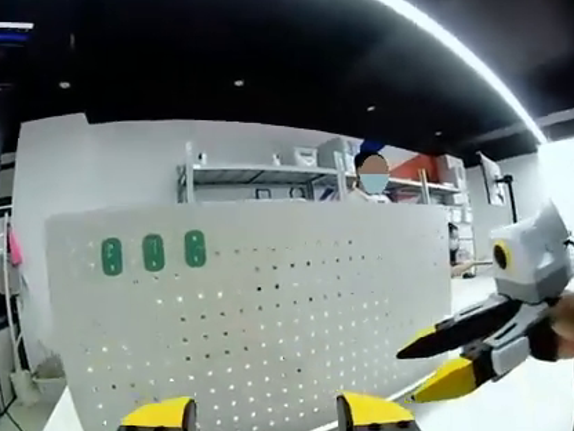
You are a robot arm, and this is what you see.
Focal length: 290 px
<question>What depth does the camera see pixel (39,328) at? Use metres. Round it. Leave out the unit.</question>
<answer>1.7</answer>
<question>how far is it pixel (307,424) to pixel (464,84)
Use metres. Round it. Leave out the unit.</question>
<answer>3.9</answer>
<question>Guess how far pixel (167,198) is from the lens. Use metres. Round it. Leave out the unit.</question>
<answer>2.7</answer>
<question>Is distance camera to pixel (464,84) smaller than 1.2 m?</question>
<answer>No.</answer>
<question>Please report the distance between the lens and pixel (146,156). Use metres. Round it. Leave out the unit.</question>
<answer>2.7</answer>
